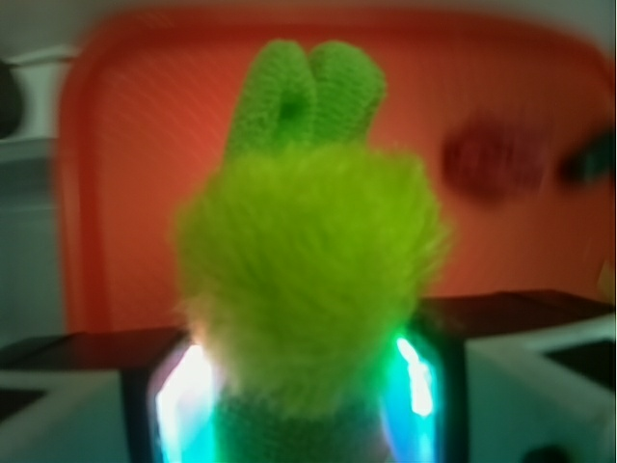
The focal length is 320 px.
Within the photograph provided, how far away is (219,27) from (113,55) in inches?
2.39

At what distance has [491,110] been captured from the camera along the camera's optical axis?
0.641ft

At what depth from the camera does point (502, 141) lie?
0.585 feet

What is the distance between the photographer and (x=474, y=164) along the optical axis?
0.181 m

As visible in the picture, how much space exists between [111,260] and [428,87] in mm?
214

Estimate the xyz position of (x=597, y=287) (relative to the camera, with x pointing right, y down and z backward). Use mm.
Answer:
(217, 37, -205)

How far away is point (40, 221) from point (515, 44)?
32.5cm

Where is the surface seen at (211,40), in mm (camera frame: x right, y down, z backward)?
(-46, -111, -174)

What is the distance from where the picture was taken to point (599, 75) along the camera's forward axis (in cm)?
20.3

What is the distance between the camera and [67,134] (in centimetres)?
16.1

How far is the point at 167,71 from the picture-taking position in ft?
0.574

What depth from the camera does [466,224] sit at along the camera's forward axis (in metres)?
0.196

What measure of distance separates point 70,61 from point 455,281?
25.6 centimetres

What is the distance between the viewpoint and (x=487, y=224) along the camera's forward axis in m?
0.197

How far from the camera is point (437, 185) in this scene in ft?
0.632

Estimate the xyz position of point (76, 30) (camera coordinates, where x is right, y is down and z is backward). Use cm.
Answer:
(-12.5, -11.9, -16.7)

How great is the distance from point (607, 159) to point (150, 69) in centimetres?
29.2

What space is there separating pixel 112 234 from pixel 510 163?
0.756 feet
